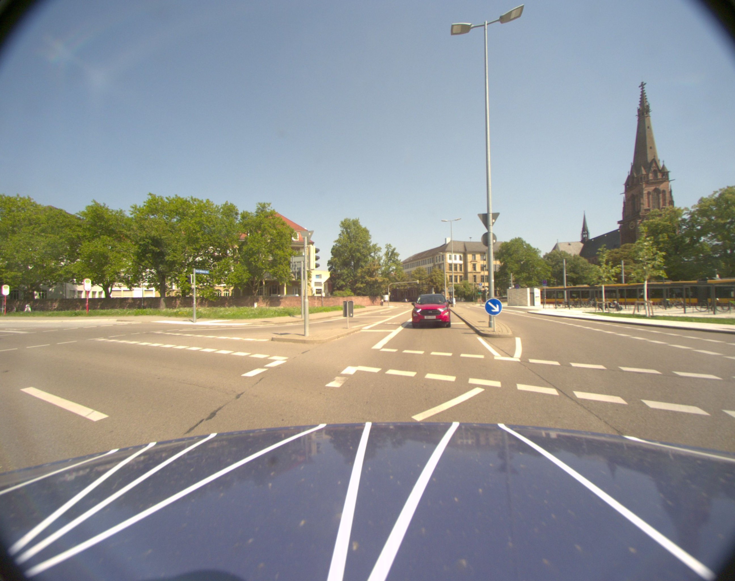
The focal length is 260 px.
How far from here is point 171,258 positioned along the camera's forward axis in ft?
86.5

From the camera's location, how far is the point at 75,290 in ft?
182

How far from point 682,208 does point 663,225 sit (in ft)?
13.0

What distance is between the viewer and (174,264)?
27445mm

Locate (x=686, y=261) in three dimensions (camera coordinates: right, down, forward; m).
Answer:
(59.64, -5.89, 48.47)

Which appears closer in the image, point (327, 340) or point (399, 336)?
point (327, 340)

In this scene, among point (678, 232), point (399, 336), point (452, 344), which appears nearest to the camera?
point (452, 344)

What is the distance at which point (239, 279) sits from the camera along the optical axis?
40.9 metres

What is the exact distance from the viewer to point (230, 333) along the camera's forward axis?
12586 millimetres

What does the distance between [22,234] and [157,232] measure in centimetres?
2825

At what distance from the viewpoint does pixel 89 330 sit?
13719mm

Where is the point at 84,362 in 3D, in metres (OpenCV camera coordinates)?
(-7.69, 1.87, 6.97)

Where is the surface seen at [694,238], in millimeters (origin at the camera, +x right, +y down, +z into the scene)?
(67494, -11326, 53472)

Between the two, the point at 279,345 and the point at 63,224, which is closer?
the point at 279,345

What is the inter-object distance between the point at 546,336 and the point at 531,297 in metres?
35.8

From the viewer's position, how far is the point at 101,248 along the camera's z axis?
36.1 metres

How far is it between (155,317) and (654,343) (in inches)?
1126

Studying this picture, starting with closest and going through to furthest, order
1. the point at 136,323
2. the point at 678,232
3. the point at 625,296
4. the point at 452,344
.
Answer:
the point at 452,344, the point at 136,323, the point at 625,296, the point at 678,232

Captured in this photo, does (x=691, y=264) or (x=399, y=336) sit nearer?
(x=399, y=336)

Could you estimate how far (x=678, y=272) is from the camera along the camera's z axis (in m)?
52.5

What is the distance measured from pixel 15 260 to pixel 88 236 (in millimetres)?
9111

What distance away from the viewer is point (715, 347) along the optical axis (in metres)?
7.10

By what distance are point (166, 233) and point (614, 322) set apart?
127 feet
